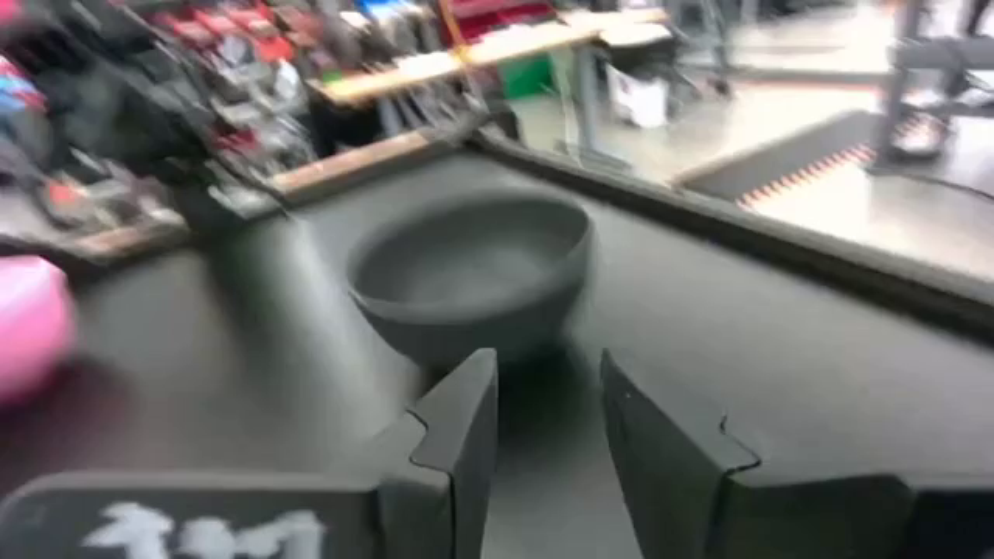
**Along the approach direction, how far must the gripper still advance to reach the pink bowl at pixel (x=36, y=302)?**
That'd be 252 mm.

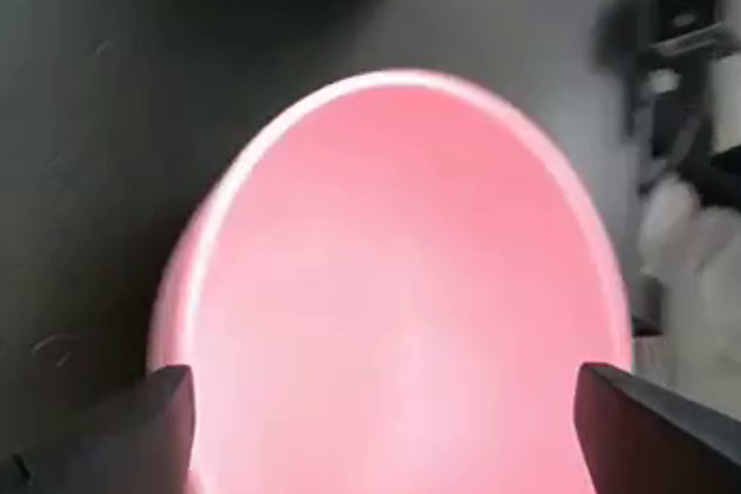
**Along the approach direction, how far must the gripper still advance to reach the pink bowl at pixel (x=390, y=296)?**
That'd be 124 mm.

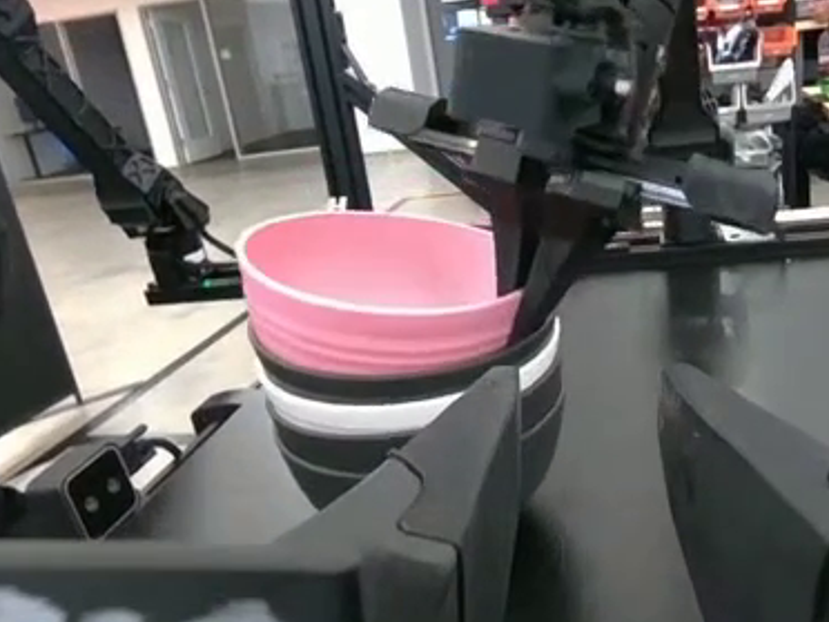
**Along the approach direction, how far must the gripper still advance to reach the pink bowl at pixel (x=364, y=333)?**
That'd be 163 mm.

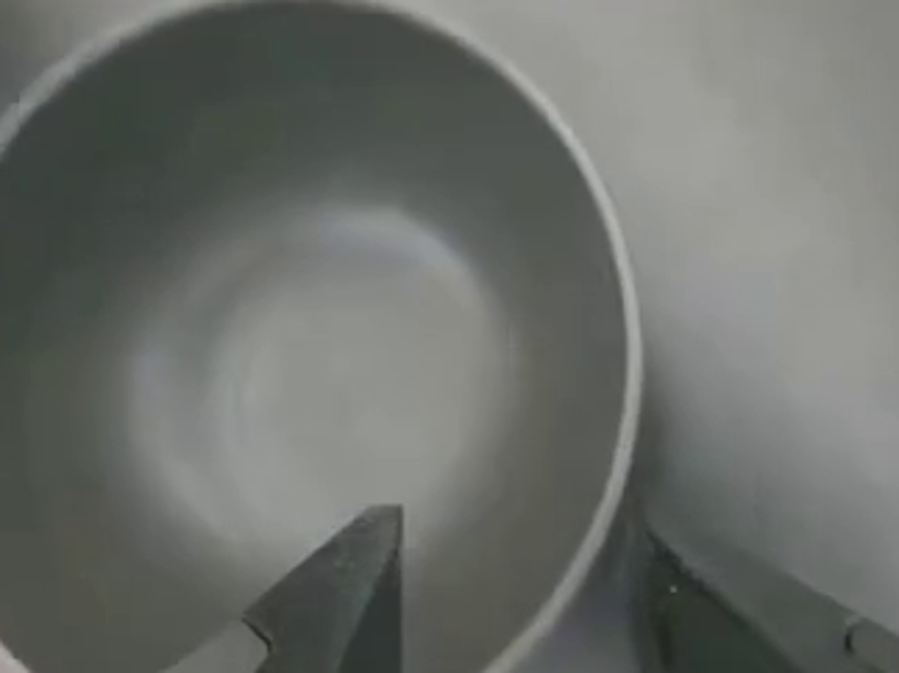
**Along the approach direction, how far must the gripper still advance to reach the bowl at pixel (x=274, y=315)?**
That'd be 131 mm.

